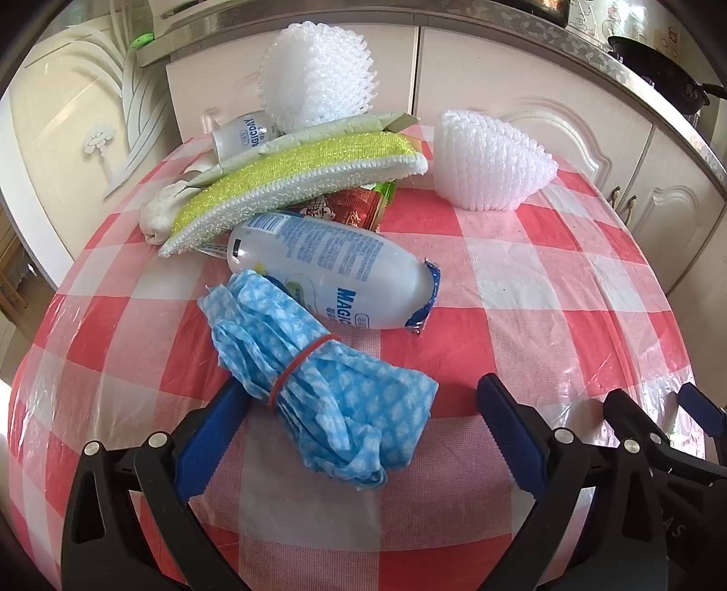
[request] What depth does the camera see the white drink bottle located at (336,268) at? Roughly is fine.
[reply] 103 mm
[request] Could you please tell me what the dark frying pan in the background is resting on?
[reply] The stove on the counter
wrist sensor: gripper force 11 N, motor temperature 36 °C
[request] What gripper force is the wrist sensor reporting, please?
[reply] 11 N
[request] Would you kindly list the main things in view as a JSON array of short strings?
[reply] ["blue patterned cloth", "white bottle", "yellow-green sponge pad", "red wrapper", "white mesh foam bundles", "checked tablecloth", "frying pan", "cabinets", "gripper fingers"]
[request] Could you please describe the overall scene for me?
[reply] A robot gripper is positioned over a table in what looks like a kitchen, with pale cabinets and a curved counter behind it. The table has a checked cloth under clear plastic, and a cluster of household items and packaging is gathered on it.
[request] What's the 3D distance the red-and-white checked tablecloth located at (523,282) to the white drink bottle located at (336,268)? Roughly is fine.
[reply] 118 mm
